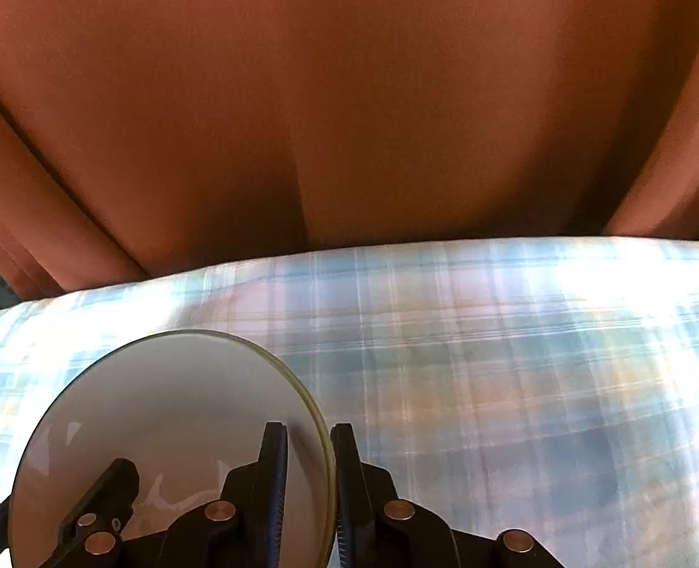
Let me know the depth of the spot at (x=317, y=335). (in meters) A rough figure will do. ~0.26 m
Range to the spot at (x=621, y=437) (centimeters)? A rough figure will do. ~19 cm
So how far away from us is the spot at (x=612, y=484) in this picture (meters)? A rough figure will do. ~0.17 m
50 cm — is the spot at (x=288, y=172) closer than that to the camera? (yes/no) Yes
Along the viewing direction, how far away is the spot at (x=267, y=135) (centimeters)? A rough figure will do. ~23 cm
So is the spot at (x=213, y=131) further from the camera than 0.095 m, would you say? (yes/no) Yes
